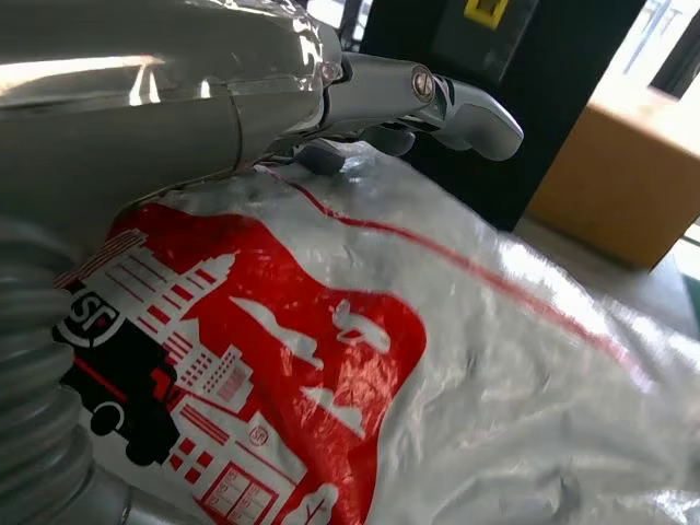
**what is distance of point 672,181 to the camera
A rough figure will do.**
14 inches.

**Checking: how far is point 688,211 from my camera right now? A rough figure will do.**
14 inches.

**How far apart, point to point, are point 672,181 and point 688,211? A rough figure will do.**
1 inch.

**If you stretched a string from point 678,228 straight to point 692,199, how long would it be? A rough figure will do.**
1 inch.

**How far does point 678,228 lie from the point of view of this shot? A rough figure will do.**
14 inches.

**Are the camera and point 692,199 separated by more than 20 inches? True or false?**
False.

